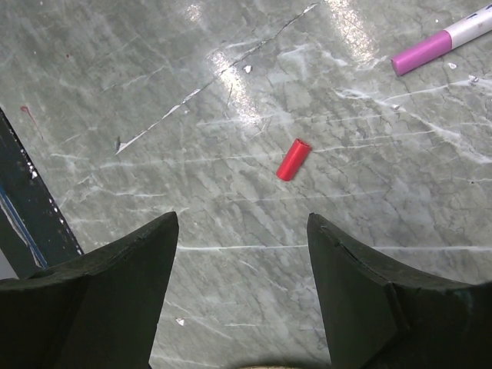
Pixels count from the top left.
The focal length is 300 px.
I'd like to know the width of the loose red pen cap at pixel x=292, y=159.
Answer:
1.3 centimeters
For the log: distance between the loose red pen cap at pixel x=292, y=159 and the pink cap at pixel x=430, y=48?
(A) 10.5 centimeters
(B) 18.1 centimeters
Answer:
A
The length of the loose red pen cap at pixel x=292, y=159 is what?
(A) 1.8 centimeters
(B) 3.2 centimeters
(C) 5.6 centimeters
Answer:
B
